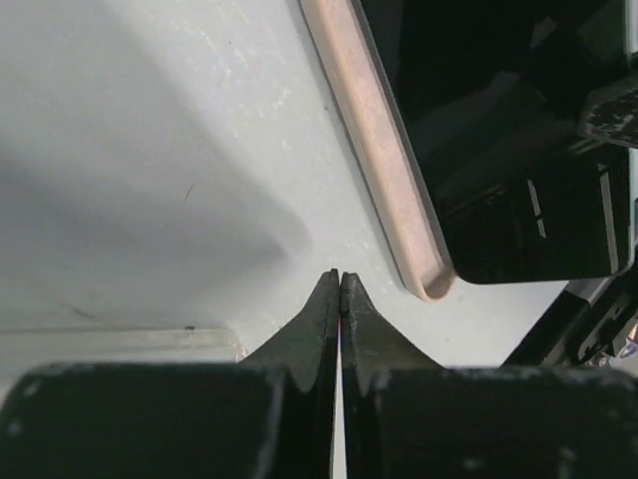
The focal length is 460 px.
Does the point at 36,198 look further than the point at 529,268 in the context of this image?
No

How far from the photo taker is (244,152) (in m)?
0.142

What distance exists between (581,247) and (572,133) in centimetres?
4.9

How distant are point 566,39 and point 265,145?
9.4 centimetres

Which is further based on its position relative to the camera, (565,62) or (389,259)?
(389,259)

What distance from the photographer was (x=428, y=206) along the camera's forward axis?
0.188m

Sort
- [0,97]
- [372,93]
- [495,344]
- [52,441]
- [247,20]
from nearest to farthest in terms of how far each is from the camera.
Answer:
[52,441] < [0,97] < [247,20] < [372,93] < [495,344]

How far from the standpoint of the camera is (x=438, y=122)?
159mm

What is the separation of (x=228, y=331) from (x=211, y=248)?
0.108 feet

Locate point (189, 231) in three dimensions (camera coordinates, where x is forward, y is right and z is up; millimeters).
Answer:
(143, -39, 2)

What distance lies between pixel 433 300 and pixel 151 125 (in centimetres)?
13.9

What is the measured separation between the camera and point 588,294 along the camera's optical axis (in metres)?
0.329

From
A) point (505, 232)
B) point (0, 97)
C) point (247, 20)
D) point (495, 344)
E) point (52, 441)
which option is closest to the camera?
point (52, 441)

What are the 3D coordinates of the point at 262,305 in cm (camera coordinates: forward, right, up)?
(16.8, -2.0, -2.3)

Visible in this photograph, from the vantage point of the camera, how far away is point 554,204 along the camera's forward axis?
0.164m

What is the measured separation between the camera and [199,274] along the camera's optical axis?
5.92 inches

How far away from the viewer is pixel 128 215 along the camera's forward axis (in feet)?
0.430

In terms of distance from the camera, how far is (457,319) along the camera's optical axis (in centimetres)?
24.3

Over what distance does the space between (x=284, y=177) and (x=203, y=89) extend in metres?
0.038

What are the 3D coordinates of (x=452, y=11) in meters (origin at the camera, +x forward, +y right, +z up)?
(0.132, 0.039, 0.067)

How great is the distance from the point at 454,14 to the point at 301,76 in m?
0.049

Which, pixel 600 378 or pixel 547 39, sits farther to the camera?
pixel 547 39

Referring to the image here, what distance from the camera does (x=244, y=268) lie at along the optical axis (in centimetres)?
15.9
